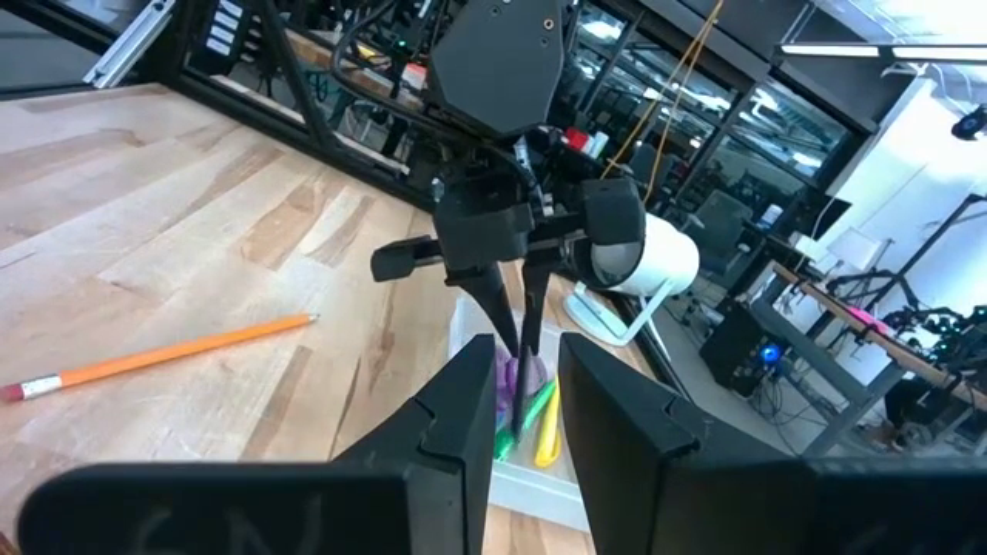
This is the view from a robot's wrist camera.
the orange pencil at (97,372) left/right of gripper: left
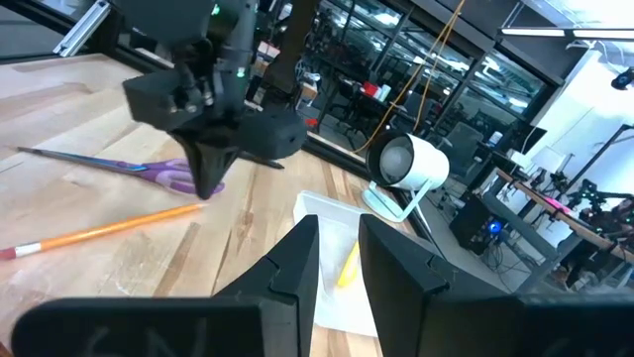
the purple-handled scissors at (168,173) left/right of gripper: left
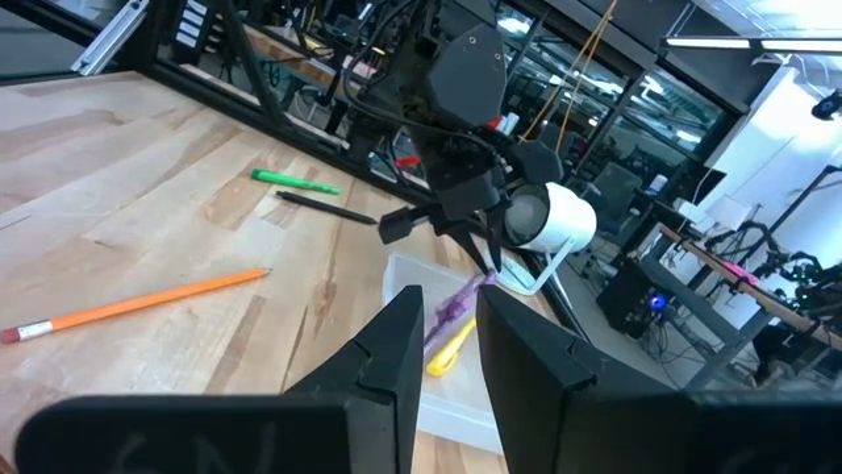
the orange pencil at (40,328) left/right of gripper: left
